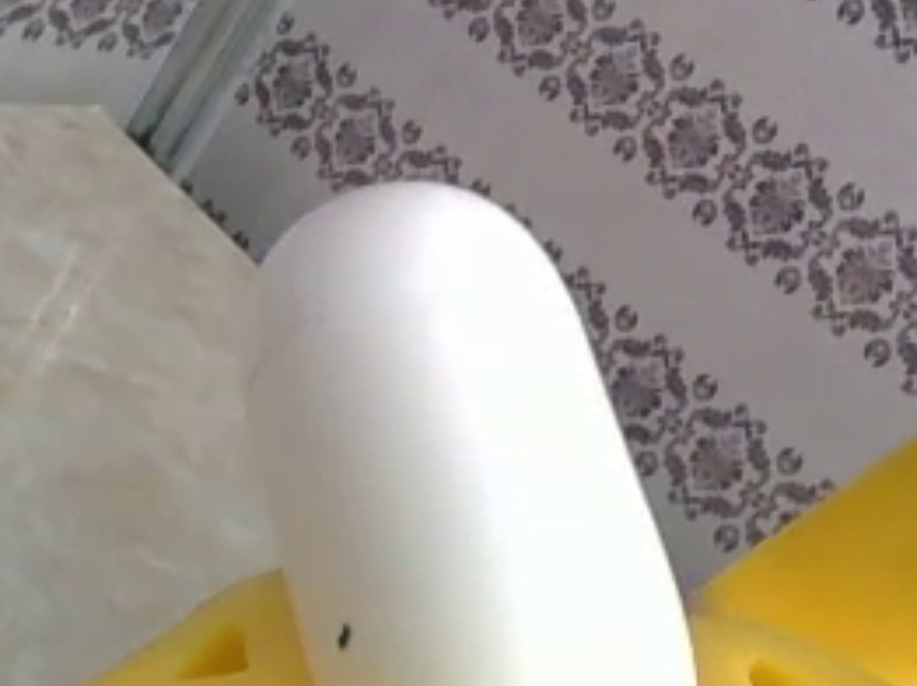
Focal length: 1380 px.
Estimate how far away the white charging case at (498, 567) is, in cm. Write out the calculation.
True span ~ 2.0 cm
Edge pixels: (300, 629), (654, 519)
Apparent span = sqrt((654 - 300)**2 + (629 - 519)**2) = 371 px
Distance from the camera = focal length * true span / apparent span = 1380 * 2.0 / 371 = 7.4 cm
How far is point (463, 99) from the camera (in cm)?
83.5
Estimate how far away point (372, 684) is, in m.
0.069
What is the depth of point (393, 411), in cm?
7.3
